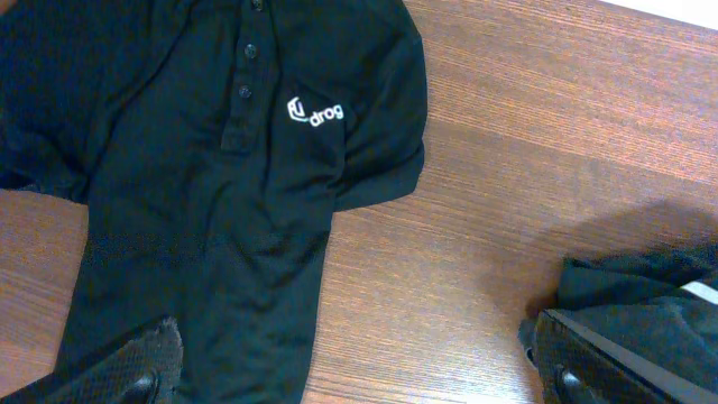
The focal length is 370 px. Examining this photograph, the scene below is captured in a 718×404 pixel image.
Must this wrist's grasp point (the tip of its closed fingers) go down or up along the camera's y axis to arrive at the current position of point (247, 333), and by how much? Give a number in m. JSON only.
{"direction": "down", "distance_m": 0.082}

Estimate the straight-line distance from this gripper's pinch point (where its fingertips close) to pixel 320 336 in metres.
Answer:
0.253

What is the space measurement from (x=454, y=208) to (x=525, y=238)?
74 millimetres

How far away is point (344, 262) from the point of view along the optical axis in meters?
0.331

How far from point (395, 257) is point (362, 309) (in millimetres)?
56

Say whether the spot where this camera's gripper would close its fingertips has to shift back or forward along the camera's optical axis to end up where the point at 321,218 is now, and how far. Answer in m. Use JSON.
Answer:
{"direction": "forward", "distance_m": 0.226}

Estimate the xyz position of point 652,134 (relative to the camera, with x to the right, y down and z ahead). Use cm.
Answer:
(28.4, -6.7, 35.0)

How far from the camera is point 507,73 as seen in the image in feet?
1.117

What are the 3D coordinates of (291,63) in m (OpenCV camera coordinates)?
(-0.059, -0.121, 0.316)

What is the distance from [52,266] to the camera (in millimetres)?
317

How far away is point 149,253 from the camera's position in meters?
0.313

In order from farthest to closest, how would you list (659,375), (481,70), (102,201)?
(481,70)
(102,201)
(659,375)

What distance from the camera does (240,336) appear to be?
31.9 cm

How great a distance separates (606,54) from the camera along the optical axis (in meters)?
0.346

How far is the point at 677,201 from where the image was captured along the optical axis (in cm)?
35.1

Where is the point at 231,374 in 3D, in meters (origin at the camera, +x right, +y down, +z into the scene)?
(-0.113, 0.151, 0.319)

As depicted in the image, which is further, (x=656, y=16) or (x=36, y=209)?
(x=656, y=16)

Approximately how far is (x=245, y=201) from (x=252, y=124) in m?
0.067

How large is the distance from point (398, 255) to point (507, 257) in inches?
4.06

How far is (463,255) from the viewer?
0.338 meters

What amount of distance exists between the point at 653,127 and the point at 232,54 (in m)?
0.402

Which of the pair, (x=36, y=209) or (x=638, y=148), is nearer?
(x=36, y=209)

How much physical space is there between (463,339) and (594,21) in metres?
0.327

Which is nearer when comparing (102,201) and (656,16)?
(102,201)

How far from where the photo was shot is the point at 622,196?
0.348 meters

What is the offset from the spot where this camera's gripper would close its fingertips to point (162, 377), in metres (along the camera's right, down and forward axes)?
(-0.046, 0.008, -0.009)

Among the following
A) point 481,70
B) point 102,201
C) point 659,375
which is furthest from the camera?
point 481,70
